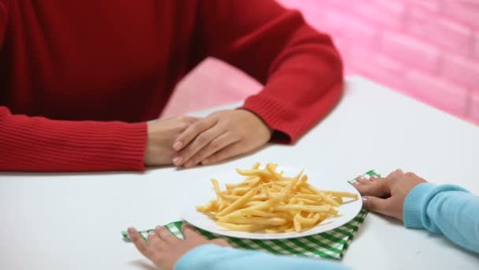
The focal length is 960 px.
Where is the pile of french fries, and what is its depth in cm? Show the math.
Pixel: (272, 202)
Edge pixels: (196, 207), (357, 197)
Apparent size = √((357 - 196)² + (207 - 197)²) = 161 px
Real size ≈ 22.0 cm
Distance from the camera = focal length · real size / apparent size = 960 · 22.0 / 161 = 131.2 cm
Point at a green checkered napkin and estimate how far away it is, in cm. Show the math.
Pixel: (289, 246)
Edge pixels: (126, 239), (353, 237)
Apparent size = √((353 - 126)² + (239 - 237)²) = 227 px
Real size ≈ 30.1 cm
Distance from the camera = focal length · real size / apparent size = 960 · 30.1 / 227 = 127.3 cm
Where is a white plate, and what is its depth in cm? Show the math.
Pixel: (232, 176)
Edge pixels: (181, 208), (361, 203)
Apparent size = √((361 - 181)² + (208 - 203)²) = 180 px
Real size ≈ 25.7 cm
Distance from the camera = focal length · real size / apparent size = 960 · 25.7 / 180 = 137.1 cm
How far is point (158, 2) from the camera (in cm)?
188.6
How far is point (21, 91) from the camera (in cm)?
176.8
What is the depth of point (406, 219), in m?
1.325
